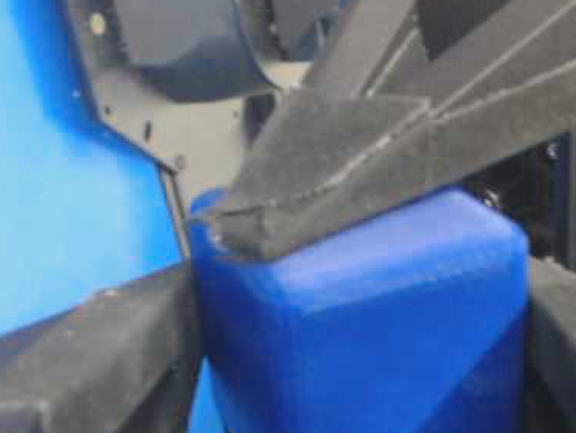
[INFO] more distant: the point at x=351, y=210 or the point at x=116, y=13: The point at x=116, y=13
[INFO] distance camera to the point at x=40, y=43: 50.8 cm
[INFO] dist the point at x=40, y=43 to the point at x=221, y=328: 39.9 cm
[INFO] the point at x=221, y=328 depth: 13.8 cm
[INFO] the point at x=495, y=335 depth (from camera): 12.4 cm
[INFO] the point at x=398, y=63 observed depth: 18.8 cm
